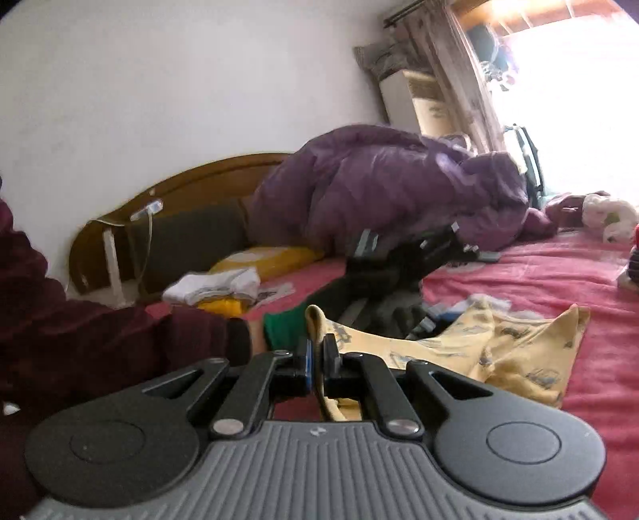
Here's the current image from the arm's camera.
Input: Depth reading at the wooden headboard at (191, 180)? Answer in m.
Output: Maybe 1.38 m.
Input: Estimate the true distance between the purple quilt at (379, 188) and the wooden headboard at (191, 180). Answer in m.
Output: Straight line: 1.01 m.
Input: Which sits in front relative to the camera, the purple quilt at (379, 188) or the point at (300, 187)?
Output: The purple quilt at (379, 188) is nearer the lens.
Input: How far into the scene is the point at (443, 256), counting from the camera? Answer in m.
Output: About 0.32 m from the camera.
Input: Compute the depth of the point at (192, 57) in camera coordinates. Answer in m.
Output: It's about 1.32 m away.
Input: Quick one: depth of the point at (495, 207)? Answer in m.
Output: It's about 0.70 m away.
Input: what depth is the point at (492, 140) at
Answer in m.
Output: About 1.81 m from the camera.
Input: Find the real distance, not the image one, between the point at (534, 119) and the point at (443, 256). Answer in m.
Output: Estimated: 3.31 m.
